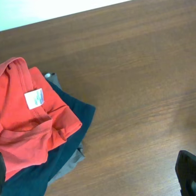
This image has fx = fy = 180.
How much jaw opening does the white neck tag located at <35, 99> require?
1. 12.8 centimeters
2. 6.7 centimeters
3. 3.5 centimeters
3
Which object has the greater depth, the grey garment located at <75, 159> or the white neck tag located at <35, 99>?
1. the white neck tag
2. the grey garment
2
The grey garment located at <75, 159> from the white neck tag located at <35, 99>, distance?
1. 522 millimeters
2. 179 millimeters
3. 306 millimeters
2
